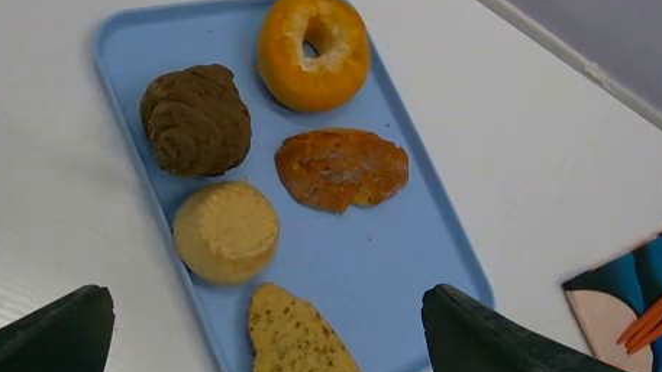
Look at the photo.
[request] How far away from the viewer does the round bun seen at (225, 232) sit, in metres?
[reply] 0.333
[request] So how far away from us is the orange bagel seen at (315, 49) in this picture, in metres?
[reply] 0.429
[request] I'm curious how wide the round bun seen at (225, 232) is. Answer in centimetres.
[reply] 6.4
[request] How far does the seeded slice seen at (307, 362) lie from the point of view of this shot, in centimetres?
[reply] 34.5
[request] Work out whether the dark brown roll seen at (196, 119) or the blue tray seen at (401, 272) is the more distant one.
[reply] blue tray
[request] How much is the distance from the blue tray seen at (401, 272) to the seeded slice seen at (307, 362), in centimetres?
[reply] 11.3
